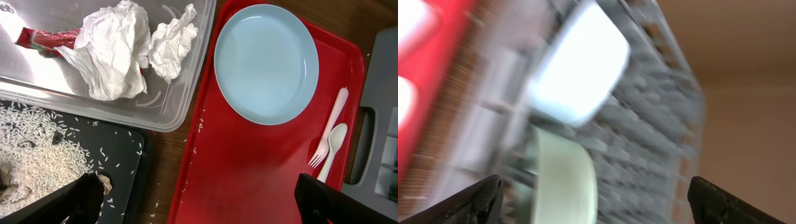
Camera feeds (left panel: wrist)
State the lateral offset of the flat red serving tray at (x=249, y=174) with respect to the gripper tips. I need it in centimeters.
right by 8.1 centimeters
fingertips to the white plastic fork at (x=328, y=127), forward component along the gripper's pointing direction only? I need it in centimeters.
24.1 centimeters
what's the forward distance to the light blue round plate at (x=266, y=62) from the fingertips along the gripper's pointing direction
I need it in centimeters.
26.0 centimeters
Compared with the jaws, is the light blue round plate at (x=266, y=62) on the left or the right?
right
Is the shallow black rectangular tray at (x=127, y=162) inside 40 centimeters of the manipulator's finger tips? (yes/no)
yes
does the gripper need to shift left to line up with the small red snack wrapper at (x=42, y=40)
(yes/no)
yes
